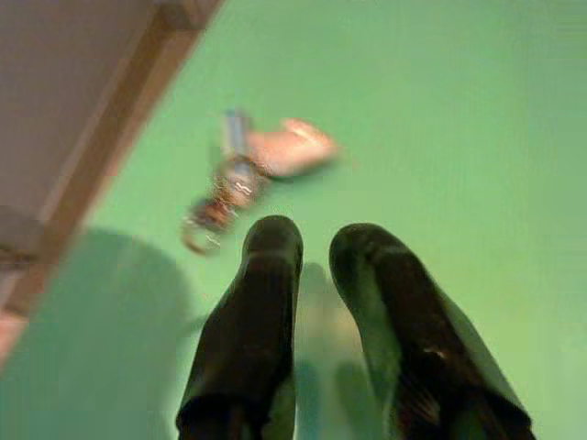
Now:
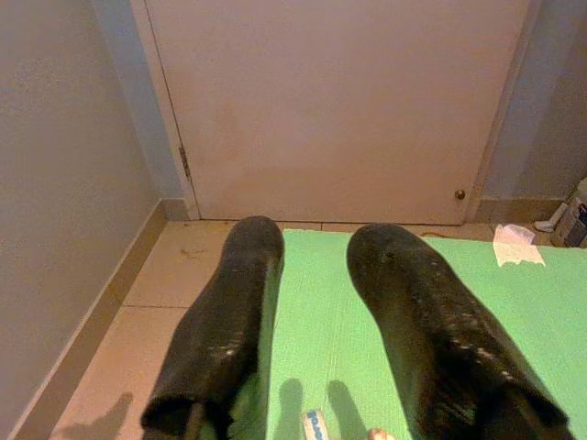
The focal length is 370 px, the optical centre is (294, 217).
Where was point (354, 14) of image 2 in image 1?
out of view
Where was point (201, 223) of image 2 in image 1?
hidden
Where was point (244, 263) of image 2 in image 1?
on the gripper
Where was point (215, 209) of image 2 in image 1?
hidden
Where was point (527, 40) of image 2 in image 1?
out of view
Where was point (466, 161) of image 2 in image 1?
out of view
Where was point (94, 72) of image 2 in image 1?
out of view
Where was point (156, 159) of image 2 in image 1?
out of view
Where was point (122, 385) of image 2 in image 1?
hidden
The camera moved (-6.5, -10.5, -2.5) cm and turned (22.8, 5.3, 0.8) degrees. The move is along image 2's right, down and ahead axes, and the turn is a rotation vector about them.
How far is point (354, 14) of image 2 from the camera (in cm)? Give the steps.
Same point in image 1: out of view, so can't triangulate
Estimated depth ≈ 83.8 cm
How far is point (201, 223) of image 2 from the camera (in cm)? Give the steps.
Same point in image 1: hidden, so can't triangulate
Estimated depth ≈ 121.3 cm
